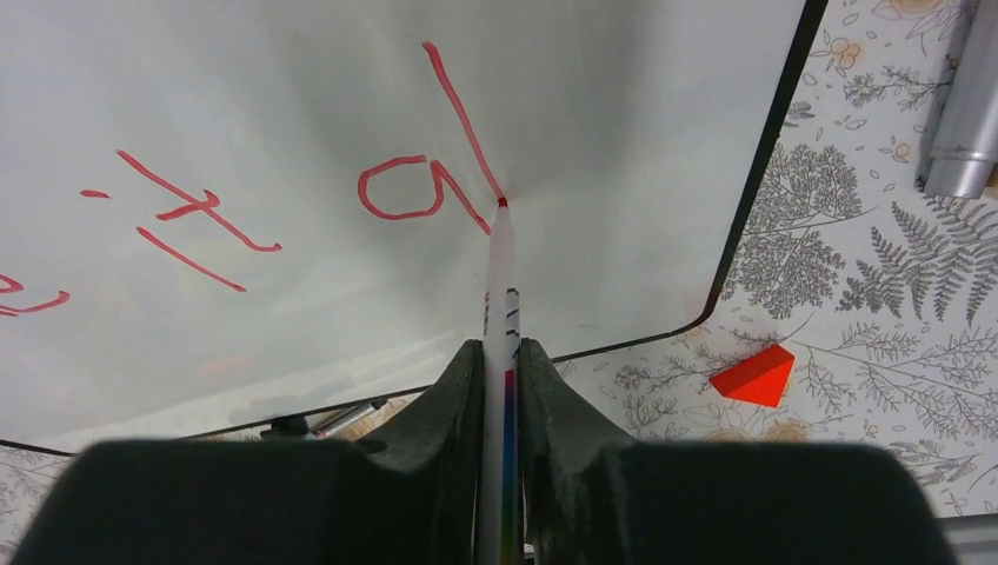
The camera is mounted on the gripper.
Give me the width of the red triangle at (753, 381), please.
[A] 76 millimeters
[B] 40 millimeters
[B]
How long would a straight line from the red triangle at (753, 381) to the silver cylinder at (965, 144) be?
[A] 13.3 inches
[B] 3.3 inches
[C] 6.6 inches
[C]
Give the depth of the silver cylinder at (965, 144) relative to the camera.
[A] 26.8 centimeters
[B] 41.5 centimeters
[A]
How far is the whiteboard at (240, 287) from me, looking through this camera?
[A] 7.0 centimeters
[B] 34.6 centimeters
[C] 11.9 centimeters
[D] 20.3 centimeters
[D]
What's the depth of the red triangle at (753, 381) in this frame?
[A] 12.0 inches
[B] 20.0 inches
[A]
